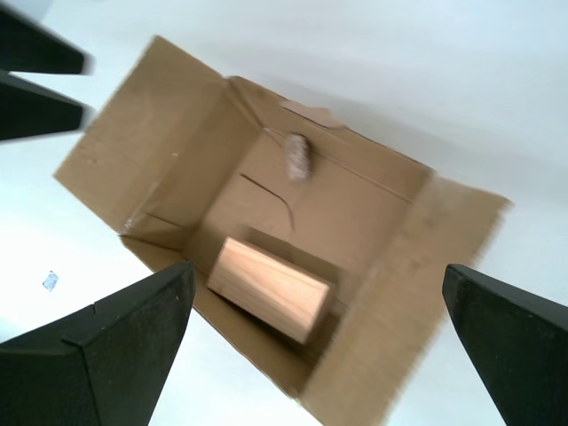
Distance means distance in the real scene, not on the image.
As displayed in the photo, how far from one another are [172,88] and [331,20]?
0.265 m

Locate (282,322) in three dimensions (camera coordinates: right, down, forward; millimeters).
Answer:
(-5, 104, 333)

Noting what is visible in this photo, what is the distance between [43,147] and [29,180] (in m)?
0.060

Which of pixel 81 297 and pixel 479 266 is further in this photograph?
pixel 81 297

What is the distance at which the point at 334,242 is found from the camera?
37.1 centimetres

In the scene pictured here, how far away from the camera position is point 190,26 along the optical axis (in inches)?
21.69

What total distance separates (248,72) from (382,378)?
43.0 cm

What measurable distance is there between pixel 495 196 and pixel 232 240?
0.252m

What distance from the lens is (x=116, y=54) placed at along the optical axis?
0.594 meters

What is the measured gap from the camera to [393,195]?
14.29 inches

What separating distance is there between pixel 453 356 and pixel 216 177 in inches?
12.32

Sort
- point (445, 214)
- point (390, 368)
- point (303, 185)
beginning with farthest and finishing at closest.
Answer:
1. point (303, 185)
2. point (445, 214)
3. point (390, 368)

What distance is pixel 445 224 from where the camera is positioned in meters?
0.215

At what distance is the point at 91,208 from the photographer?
0.317 metres

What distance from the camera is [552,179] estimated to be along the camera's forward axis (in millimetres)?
331

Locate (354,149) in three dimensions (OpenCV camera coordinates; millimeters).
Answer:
(62, -61, 321)

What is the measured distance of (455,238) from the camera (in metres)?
0.200

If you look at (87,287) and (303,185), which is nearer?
(303,185)

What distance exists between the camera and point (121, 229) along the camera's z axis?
340mm

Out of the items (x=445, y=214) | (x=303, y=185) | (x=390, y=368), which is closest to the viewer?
(x=390, y=368)

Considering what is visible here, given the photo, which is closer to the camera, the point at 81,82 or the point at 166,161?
the point at 166,161

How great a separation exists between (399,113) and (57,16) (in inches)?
27.83

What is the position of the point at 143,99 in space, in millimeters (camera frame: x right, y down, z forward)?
(-129, -103, 307)
